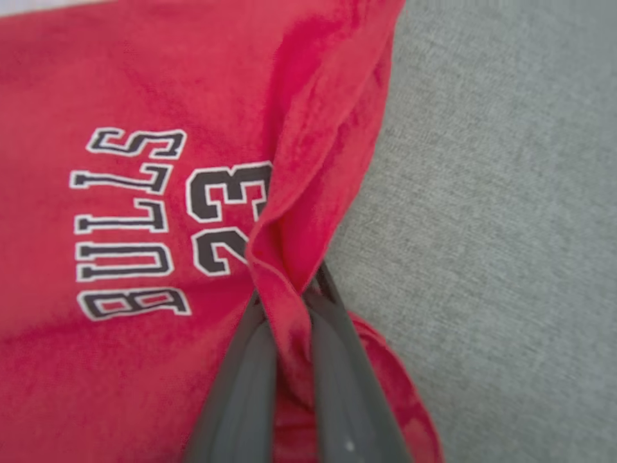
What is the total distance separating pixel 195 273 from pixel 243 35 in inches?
3.02

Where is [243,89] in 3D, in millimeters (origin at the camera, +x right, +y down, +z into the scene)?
(-20, -43, 96)

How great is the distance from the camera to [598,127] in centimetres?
11.8

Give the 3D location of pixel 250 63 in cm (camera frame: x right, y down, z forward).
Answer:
(-1.8, -5.2, 9.8)

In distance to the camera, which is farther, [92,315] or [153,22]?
[153,22]

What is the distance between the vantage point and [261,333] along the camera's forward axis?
70mm

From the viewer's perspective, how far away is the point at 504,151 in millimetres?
110

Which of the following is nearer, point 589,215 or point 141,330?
point 141,330

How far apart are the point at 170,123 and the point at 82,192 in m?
0.032

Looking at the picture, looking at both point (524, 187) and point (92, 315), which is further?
point (524, 187)

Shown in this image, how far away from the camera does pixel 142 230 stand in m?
0.084

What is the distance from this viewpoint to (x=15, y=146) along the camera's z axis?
0.084 m

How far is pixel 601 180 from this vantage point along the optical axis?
4.43 inches

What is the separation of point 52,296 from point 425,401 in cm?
10.5

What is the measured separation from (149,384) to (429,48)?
0.454 ft

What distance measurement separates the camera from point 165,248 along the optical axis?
83 mm

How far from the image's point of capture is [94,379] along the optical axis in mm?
75

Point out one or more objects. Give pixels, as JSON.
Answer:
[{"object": "red cloth", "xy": [285, 292]}]
